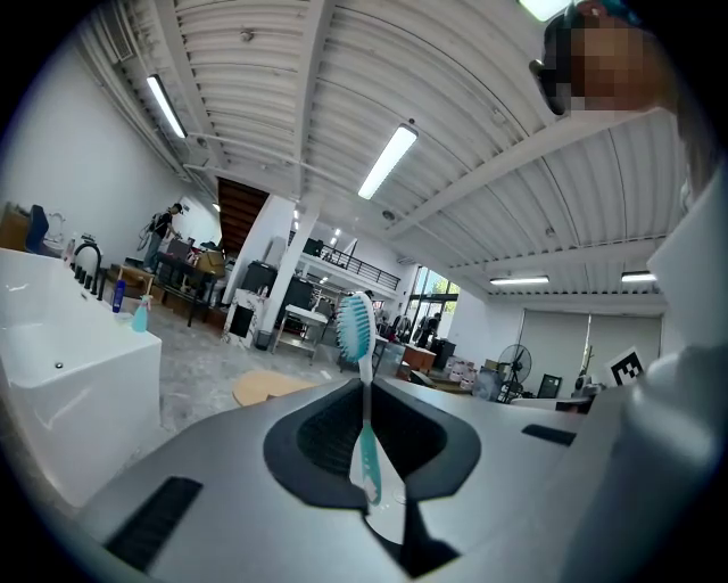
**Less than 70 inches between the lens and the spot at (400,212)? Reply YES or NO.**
NO

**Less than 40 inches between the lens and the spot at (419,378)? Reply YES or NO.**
YES

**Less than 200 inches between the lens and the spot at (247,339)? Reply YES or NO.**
YES

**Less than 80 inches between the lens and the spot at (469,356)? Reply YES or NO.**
NO

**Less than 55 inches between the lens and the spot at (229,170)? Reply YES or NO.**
NO

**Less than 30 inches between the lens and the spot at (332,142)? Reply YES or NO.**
NO

